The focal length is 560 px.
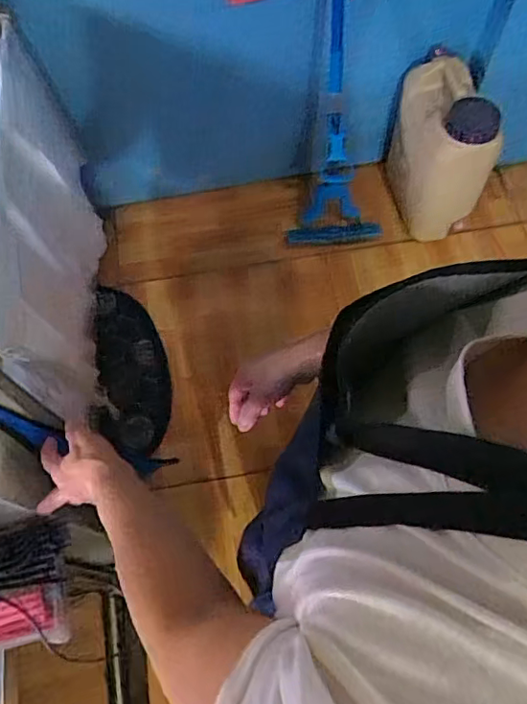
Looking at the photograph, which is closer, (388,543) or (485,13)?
(388,543)

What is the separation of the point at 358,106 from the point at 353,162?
241 millimetres

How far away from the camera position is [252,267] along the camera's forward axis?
162.2 cm

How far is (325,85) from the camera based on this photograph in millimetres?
1387

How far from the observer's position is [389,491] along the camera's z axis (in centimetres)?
23.4

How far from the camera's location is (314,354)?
603 mm

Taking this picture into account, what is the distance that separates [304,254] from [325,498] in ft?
4.605

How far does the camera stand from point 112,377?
144.6cm

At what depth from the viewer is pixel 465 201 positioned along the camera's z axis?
1.446 meters

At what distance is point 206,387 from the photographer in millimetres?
1489

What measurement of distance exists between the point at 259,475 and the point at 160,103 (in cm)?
97.8

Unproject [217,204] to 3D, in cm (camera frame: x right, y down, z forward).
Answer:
(-14.0, -44.4, 168.2)

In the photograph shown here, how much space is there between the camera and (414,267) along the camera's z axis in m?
1.653

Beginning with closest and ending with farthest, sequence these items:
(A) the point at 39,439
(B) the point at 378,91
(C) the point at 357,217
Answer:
1. (A) the point at 39,439
2. (B) the point at 378,91
3. (C) the point at 357,217

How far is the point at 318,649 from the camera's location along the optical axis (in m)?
0.190

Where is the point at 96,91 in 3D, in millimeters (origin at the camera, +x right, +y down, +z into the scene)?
(-399, -621, 1331)

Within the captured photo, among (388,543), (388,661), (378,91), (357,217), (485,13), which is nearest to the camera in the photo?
(388,661)

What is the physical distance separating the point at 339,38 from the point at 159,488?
113.2cm

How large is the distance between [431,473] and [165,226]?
155.9 centimetres

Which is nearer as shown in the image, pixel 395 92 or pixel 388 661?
pixel 388 661

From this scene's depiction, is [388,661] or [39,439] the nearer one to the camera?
[388,661]

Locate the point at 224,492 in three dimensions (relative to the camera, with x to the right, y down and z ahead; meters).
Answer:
(-0.094, 0.342, 1.356)

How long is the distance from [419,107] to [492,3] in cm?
25.5
